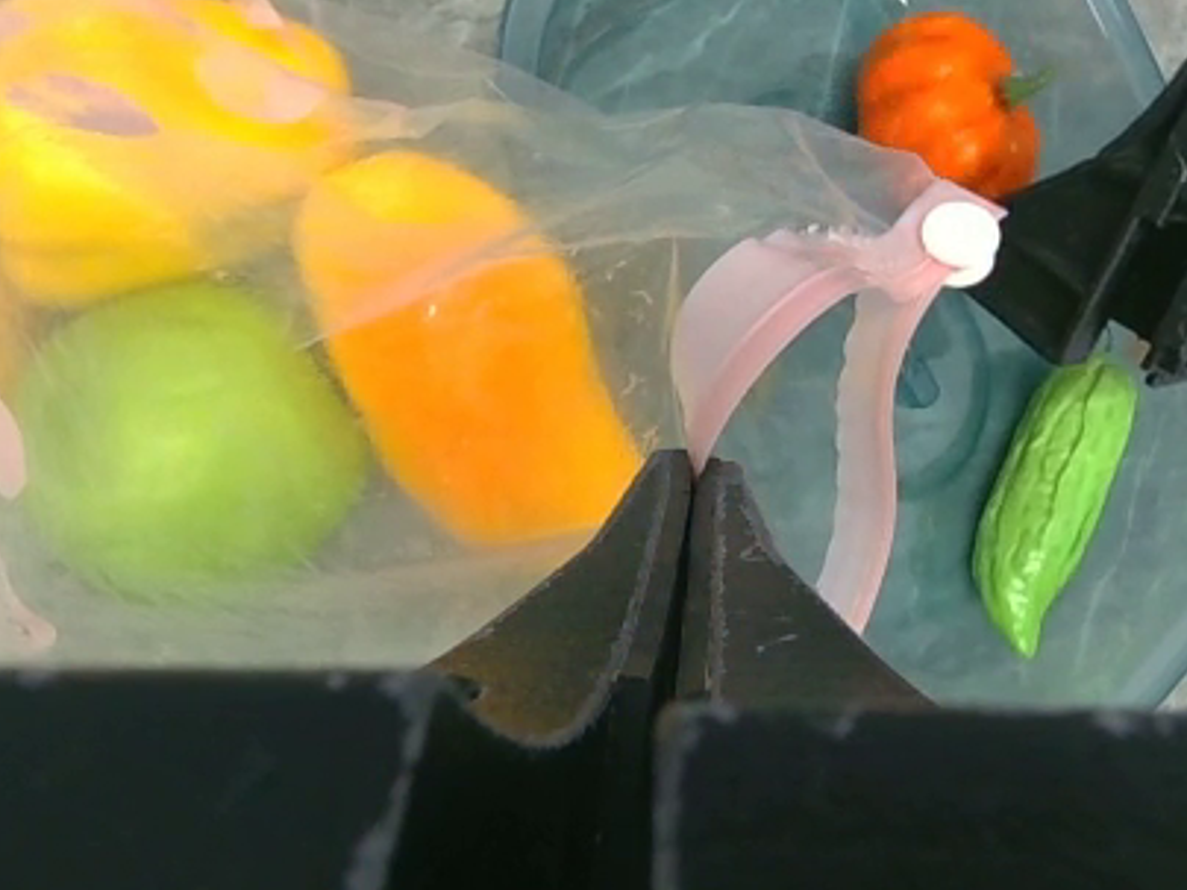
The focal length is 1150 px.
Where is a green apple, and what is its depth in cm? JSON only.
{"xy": [195, 445], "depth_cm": 26.7}
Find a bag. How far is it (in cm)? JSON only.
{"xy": [254, 333], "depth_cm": 27.8}
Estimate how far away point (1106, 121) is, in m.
0.550
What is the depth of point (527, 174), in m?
0.319
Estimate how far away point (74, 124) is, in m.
0.271
